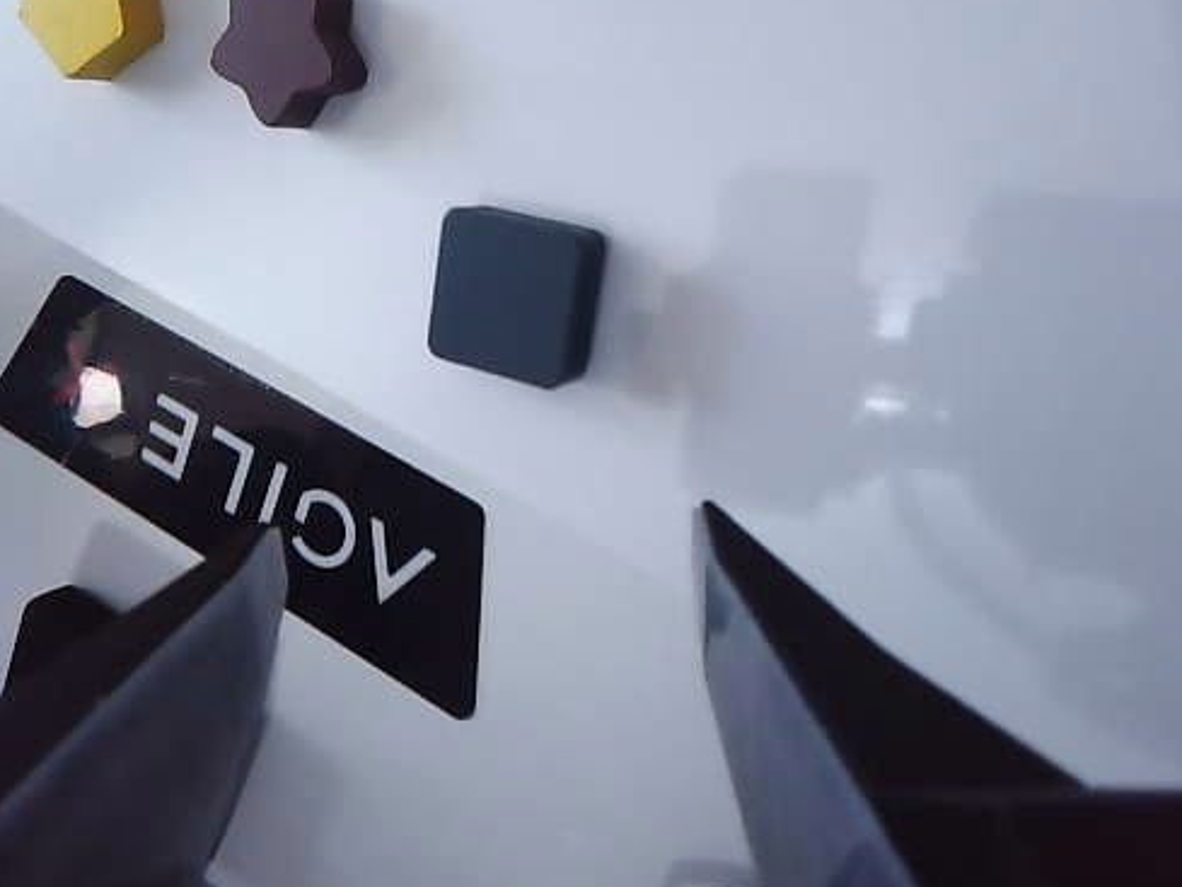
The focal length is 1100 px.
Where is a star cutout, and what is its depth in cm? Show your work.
Location: (286, 49)
Opposite edges: (216, 47), (359, 53)
Size in pixels = √((359 − 216)² + (53 − 47)²) = 143 px
Real size ≈ 3.2 cm
Depth = focal length × real size ÷ size in pixels = 1100 × 3.2 ÷ 143 = 24.6 cm
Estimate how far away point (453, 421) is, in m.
0.249
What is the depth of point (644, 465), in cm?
23.1
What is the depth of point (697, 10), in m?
0.209
